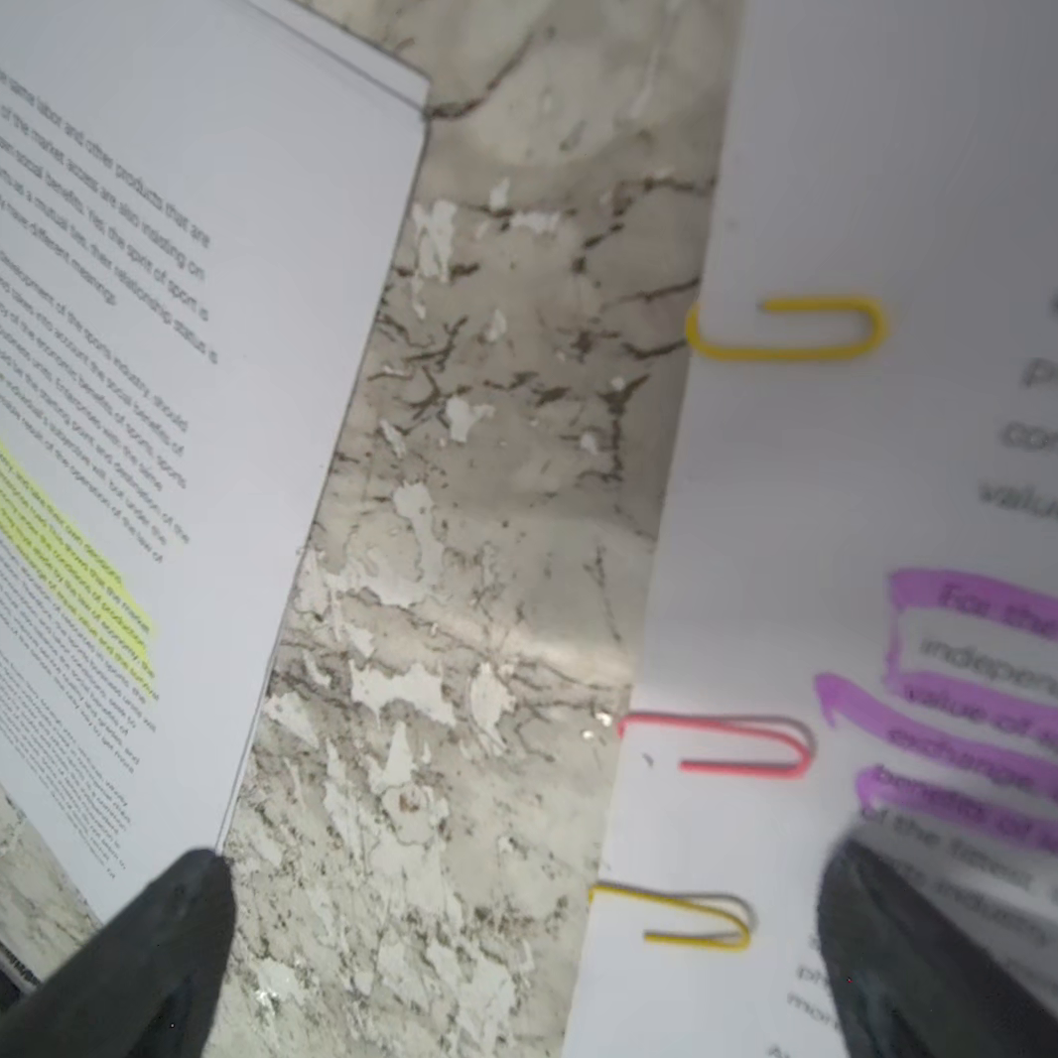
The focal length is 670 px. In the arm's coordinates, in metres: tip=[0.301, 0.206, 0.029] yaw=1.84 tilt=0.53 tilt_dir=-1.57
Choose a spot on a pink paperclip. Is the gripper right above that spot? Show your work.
Pink paperclip: at (724, 742)
Going straight down, the gripper lands at: (582, 781)
Offset right in the picture ≈ 0.022 m
Offset up in the picture ≈ 0.016 m
Picture right, in the arm's axes = (cos(yaw), sin(yaw)) = (cos(1.84), sin(1.84)) = (-0.266, 0.964)
Picture up, in the arm's axes = (-sin(yaw), cos(yaw)) = (-0.964, -0.266)
Move = offset right * picture right + offset up * picture up = 0.022 * (-0.266, 0.964) + 0.016 * (-0.964, -0.266) = (-0.021, 0.017) m
Goal = tip + move = (0.301, 0.206) + (-0.021, 0.017) = (0.280, 0.223) m
Length of the move = sqrt((-0.021)^2 + 0.017^2) = 0.027 m
Lined up (within 0.02 m)? 0.027 >= 0.02, so no
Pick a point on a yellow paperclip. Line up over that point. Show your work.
Yellow paperclip: at (784, 329)
Going straight down, the gripper lands at: (582, 781)
Offset right in the picture ≈ 0.023 m
Offset up in the picture ≈ 0.072 m
Picture right, in the arm's axes = (cos(yaw), sin(yaw)) = (cos(1.84), sin(1.84)) = (-0.266, 0.964)
Picture up, in the arm's axes = (-sin(yaw), cos(yaw)) = (-0.964, -0.266)
Move = offset right * picture right + offset up * picture up = 0.023 * (-0.266, 0.964) + 0.072 * (-0.964, -0.266) = (-0.076, 0.003) m
Goal = tip + move = (0.301, 0.206) + (-0.076, 0.003) = (0.225, 0.209) m
Length of the move = sqrt((-0.076)^2 + 0.003^2) = 0.076 m
Lined up before moving (within 0.02 m)? 0.076 >= 0.02, so no
